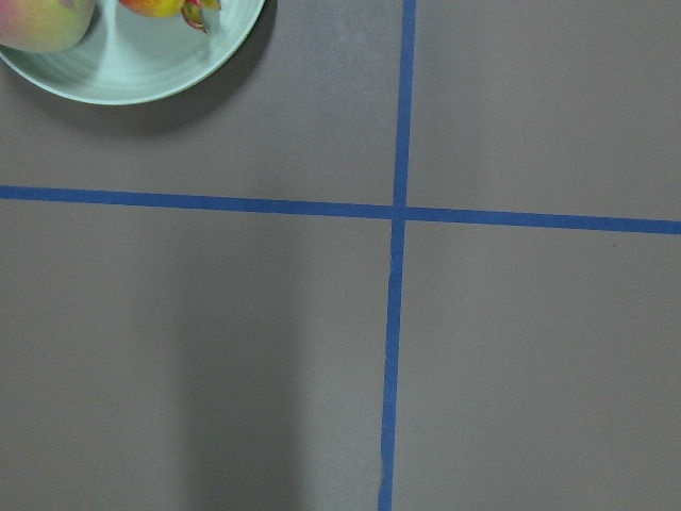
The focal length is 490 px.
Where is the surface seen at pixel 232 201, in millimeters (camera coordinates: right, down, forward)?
(-82, -40, 374)

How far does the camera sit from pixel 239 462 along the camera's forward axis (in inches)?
14.50

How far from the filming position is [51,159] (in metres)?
0.377

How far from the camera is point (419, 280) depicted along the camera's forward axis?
37.1cm

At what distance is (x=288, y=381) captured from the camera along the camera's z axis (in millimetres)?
370

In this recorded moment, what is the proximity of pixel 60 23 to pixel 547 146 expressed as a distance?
1.180ft

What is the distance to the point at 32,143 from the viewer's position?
1.237 feet

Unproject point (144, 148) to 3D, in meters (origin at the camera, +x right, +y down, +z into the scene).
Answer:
(-0.151, -0.081, 0.376)

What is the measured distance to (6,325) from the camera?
0.373 m

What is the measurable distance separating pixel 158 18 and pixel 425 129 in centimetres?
22.0

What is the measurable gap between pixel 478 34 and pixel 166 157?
0.257m

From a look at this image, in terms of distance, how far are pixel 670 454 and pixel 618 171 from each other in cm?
21.5

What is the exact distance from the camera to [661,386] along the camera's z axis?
0.367 m

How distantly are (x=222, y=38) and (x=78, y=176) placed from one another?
0.152 meters

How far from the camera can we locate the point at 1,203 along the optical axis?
376 millimetres

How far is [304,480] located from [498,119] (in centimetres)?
30.9

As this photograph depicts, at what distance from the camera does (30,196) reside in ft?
1.232

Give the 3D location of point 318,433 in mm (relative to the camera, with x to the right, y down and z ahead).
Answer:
(-17, 135, 368)
